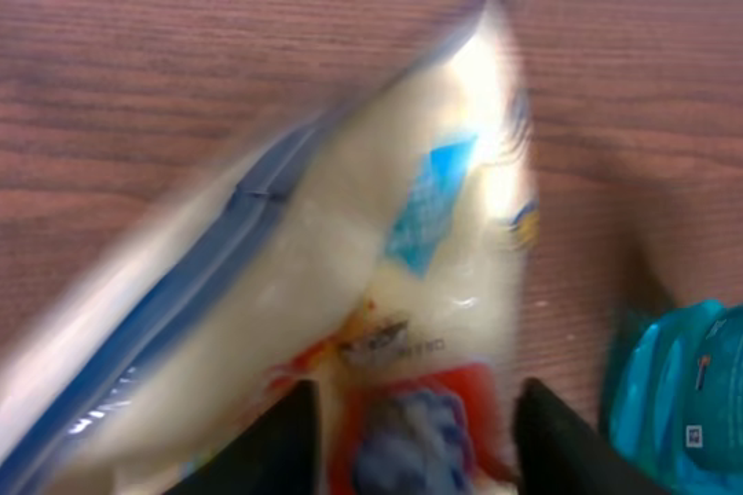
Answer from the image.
1. Determine the left-right offset of the bottle @ (729, 410) from the fingertips.
Right: 9.2 centimetres
2. What vertical jog, in the gripper frame, puts the fingertips in line with the bottle @ (729, 410)?
Down: 2.5 centimetres
